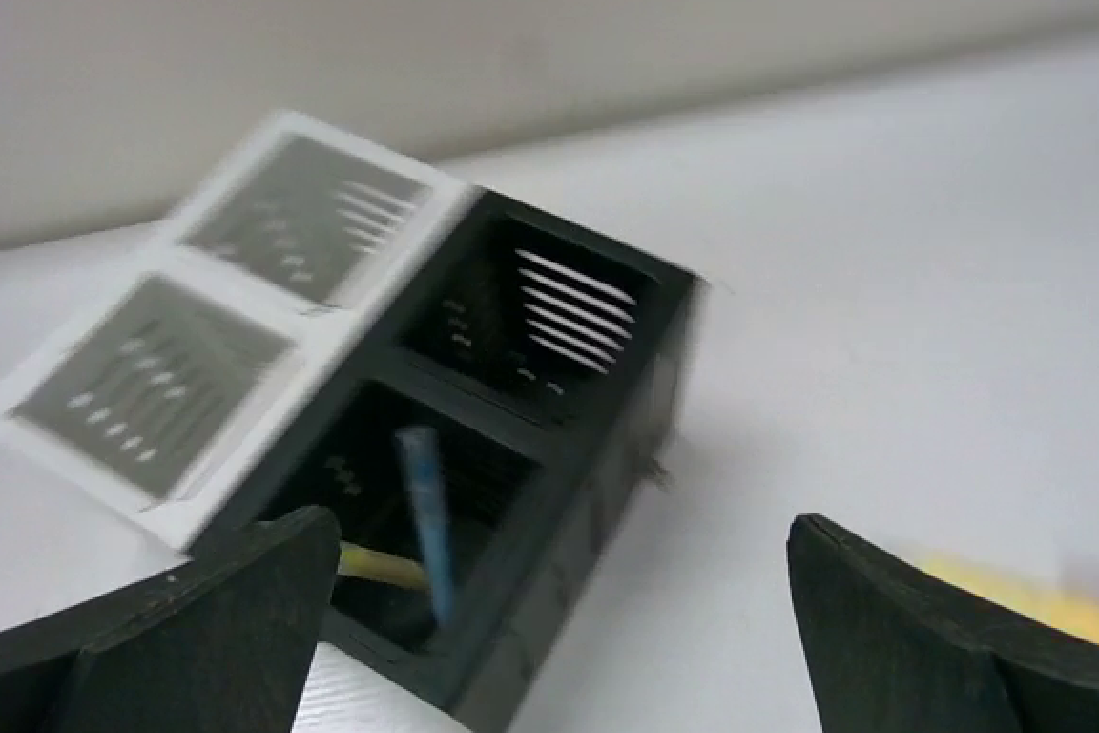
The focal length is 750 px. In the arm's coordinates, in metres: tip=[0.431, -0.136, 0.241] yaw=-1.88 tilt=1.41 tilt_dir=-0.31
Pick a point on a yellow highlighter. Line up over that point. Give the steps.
Yellow highlighter: pixel (1086, 619)
Spot straight below the gripper: (575, 722)
Gap right in the picture ≈ 0.244 m
Gap up in the picture ≈ 0.043 m
Picture right, in the arm's axes = (cos(yaw), sin(yaw)) = (cos(-1.88), sin(-1.88)) = (-0.304, -0.953)
Picture up, in the arm's axes = (-sin(yaw), cos(yaw)) = (0.953, -0.304)
Move = gap right * picture right + gap up * picture up = 0.244 * (-0.304, -0.953) + 0.043 * (0.953, -0.304) = (-0.033, -0.246) m
Target = tip + move = (0.431, -0.136) + (-0.033, -0.246) = (0.398, -0.382) m
Distance to move = sqrt((-0.033)^2 + (-0.246)^2) = 0.248 m
Lined up before moving (within 0.02 m)? 0.248 >= 0.02, so no
